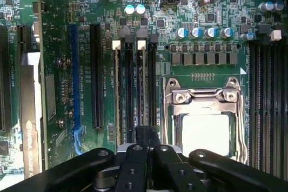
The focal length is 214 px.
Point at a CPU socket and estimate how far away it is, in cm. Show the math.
Location: (206, 121)
Opposite edges: (163, 121), (243, 119)
Span in the image = √((243 − 163)² + (121 − 119)²) = 80 px
Actual span ≈ 7.4 cm
Depth = focal length × actual span ÷ span in the image = 214 × 7.4 ÷ 80 = 19.8 cm
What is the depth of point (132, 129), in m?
0.189
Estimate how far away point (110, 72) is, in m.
0.189
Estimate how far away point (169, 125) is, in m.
0.190
